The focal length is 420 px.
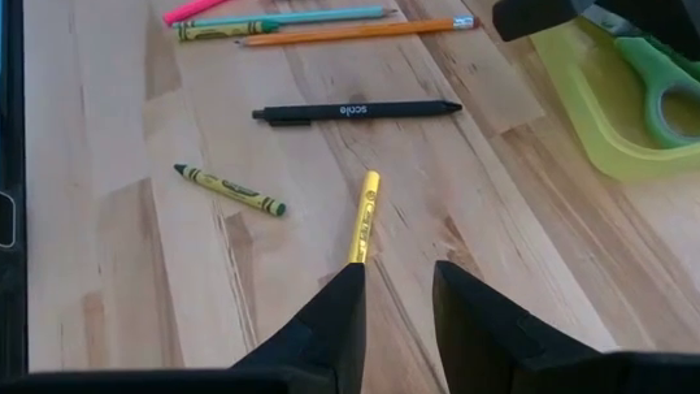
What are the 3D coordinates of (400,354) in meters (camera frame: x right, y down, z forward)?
(0.027, 0.084, 0.220)

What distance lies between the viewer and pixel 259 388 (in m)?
0.035

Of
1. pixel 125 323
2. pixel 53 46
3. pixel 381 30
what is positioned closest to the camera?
pixel 125 323

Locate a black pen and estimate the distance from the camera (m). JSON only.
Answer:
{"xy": [356, 109], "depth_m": 0.285}

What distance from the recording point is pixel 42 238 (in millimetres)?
290

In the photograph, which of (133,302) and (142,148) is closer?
(133,302)

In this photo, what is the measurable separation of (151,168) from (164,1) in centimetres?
17.6

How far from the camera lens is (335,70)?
0.314m

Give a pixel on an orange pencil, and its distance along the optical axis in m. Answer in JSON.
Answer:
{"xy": [356, 30], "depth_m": 0.323}

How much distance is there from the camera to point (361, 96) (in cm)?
30.0

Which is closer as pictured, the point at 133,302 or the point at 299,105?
the point at 133,302

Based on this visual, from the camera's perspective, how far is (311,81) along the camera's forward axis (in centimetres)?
31.4

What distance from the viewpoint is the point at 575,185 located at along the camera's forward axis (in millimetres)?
246

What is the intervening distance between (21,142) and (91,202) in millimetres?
96

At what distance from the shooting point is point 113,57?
14.20 inches

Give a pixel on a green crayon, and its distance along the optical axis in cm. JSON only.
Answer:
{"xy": [231, 189], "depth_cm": 27.7}

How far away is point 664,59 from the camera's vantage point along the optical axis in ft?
0.837

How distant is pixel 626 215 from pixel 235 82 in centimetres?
27.8

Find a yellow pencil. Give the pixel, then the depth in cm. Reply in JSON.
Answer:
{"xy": [365, 215], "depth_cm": 25.1}

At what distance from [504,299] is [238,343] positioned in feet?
0.633

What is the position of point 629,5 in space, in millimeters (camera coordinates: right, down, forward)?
(159, -109, 238)
